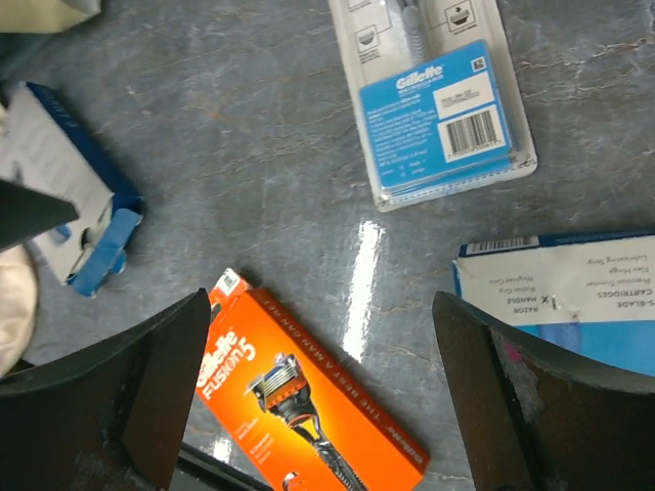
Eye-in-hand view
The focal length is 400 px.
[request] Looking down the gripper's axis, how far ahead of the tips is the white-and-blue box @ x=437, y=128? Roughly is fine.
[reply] About 130 mm.
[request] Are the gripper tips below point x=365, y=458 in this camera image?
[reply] No.
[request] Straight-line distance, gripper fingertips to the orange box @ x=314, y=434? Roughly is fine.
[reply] Roughly 172 mm.
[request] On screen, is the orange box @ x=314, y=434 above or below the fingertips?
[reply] The orange box @ x=314, y=434 appears below the fingertips in the photo.
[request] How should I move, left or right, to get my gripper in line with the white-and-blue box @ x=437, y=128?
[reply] From what I can see, right.
